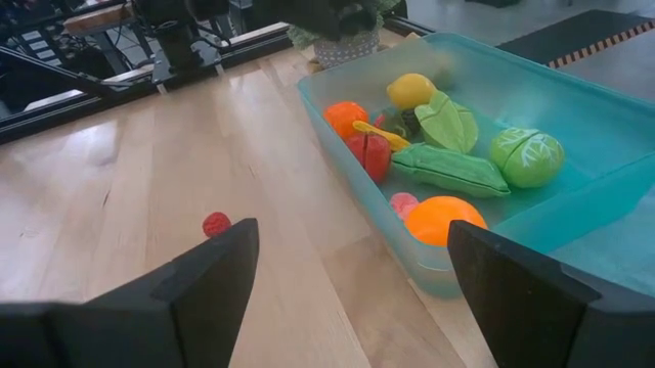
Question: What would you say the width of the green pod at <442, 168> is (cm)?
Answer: About 3.0 centimeters, judging by the image.

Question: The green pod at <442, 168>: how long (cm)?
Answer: I'd put the green pod at <442, 168> at 9.3 centimeters.

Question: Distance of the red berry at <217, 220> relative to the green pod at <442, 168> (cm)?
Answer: About 19.6 centimeters apart.

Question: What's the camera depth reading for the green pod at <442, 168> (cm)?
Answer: It's about 27.0 centimeters away.

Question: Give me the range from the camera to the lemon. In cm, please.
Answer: 35.6 centimeters.

